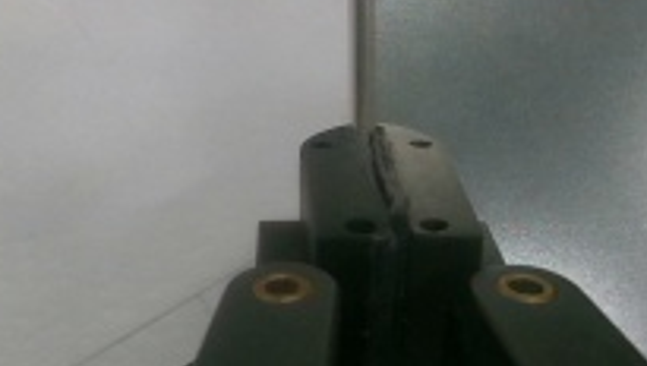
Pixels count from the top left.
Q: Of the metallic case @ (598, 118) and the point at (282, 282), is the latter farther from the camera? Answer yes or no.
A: No
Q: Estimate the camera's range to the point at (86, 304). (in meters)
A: 0.176 m
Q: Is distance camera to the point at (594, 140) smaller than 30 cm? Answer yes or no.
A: Yes
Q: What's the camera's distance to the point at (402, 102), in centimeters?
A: 13.6 cm
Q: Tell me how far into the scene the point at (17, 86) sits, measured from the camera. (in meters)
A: 0.214 m
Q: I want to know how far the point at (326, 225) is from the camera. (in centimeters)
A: 8.7 cm
